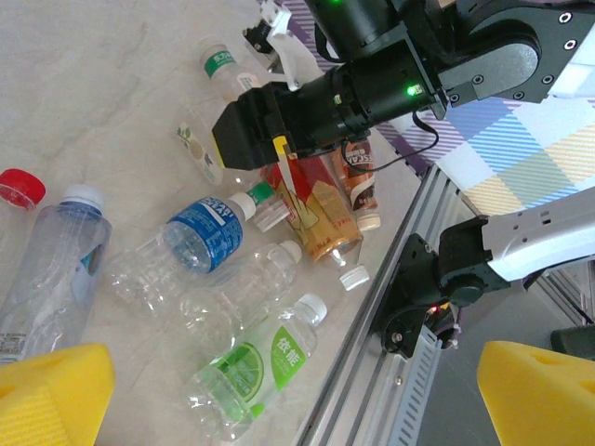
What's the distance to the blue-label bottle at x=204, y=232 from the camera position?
325 mm
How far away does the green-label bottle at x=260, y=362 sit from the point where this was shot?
313 mm
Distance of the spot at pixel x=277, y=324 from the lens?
342 mm
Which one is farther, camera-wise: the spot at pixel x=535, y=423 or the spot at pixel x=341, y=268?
The spot at pixel x=341, y=268
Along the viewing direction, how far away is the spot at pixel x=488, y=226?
425 mm
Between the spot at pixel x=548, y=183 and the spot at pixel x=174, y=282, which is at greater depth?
The spot at pixel x=548, y=183
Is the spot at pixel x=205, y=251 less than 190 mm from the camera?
No
